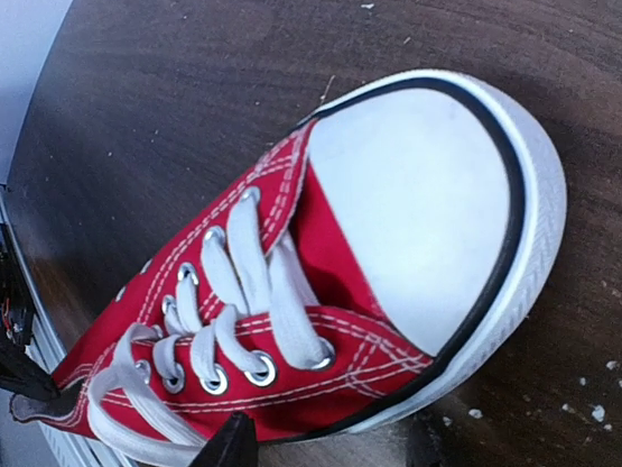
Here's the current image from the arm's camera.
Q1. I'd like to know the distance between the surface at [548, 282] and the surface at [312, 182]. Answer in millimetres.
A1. 75mm

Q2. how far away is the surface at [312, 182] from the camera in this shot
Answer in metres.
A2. 0.092m

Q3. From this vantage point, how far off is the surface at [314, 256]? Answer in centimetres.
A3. 9.0cm

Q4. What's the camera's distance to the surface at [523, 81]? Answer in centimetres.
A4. 10.4cm

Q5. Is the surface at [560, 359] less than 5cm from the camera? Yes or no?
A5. no

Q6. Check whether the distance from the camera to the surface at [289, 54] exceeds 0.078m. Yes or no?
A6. yes

